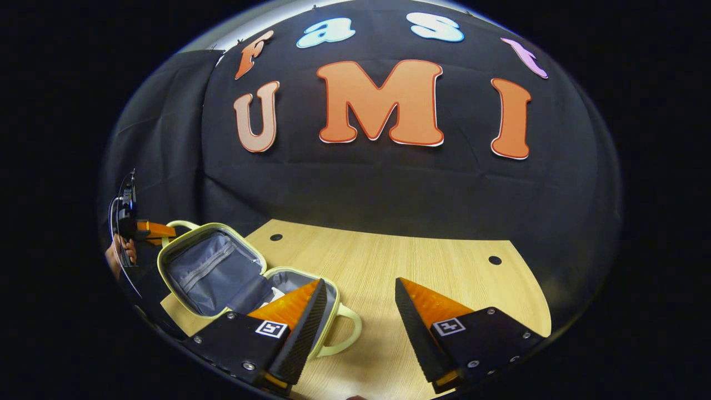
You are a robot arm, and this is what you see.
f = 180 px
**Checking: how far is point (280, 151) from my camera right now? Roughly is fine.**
58cm.

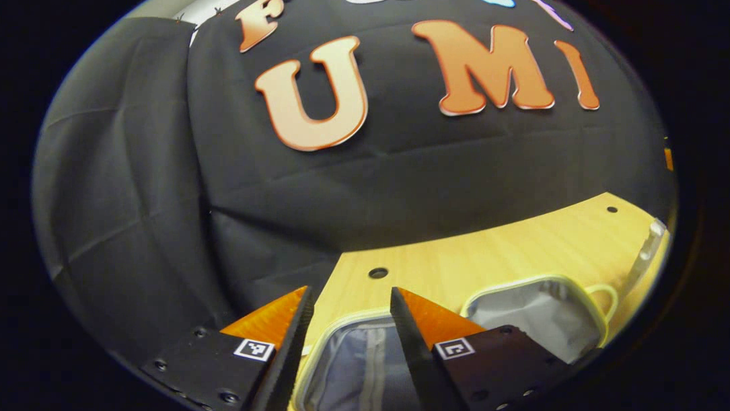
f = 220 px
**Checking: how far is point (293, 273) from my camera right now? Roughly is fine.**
76cm.

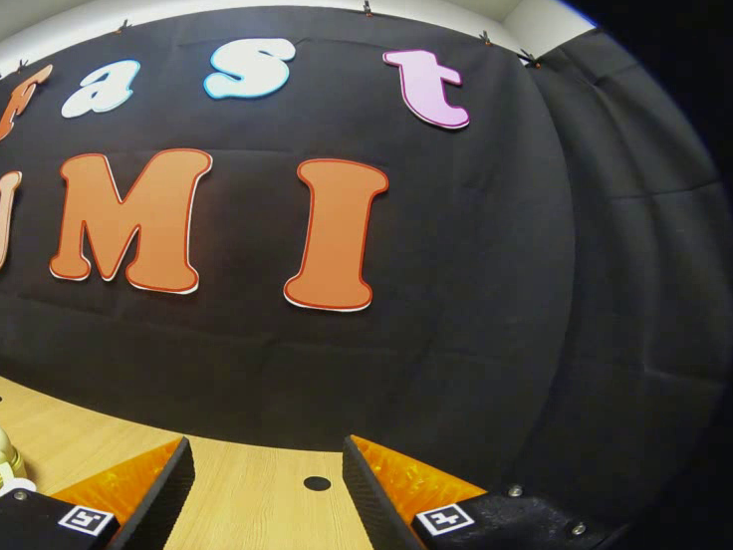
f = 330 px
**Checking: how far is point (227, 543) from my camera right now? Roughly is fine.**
28cm.

